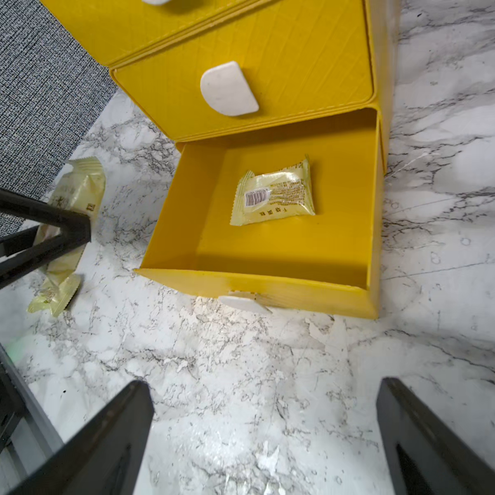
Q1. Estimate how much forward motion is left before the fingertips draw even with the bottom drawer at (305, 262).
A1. approx. 14.5 cm

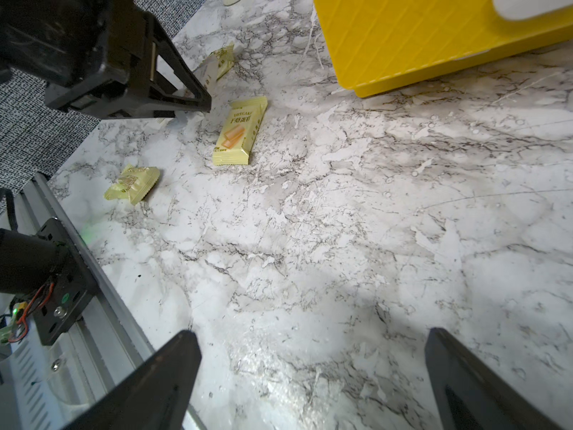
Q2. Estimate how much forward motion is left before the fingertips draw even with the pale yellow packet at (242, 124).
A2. approx. 24.1 cm

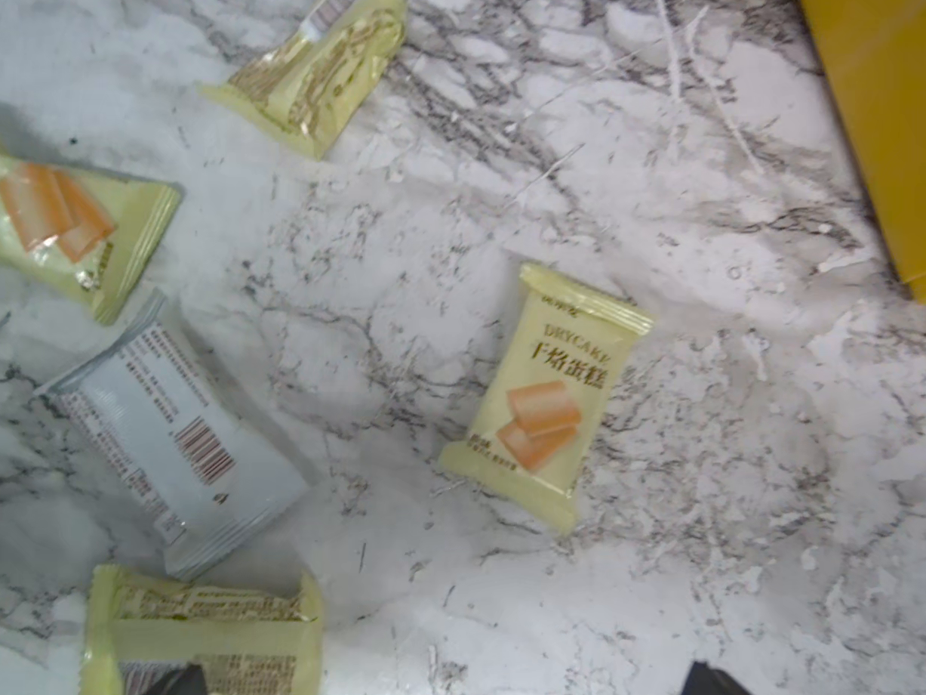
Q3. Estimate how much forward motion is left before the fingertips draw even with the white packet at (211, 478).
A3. approx. 8.2 cm

